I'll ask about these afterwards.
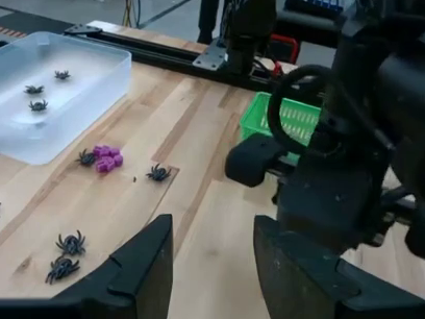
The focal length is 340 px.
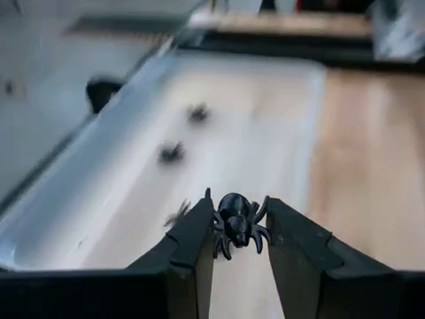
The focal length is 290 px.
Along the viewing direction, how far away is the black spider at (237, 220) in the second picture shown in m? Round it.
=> about 0.10 m
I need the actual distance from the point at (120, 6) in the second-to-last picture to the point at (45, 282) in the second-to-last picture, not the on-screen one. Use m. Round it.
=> about 3.94 m
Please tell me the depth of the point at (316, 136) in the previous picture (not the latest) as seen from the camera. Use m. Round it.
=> about 0.24 m
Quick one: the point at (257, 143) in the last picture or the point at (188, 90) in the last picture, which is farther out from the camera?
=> the point at (188, 90) in the last picture
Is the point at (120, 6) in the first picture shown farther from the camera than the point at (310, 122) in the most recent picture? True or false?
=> true
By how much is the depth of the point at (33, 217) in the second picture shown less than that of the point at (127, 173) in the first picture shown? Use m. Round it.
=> 0.22 m
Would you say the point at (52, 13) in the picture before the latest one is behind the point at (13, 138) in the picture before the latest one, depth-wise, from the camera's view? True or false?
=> true
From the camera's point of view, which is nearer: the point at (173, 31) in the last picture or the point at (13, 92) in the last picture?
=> the point at (13, 92) in the last picture
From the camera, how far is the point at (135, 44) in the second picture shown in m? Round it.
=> about 2.45 m
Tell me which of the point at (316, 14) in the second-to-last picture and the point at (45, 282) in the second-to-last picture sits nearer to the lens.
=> the point at (45, 282) in the second-to-last picture
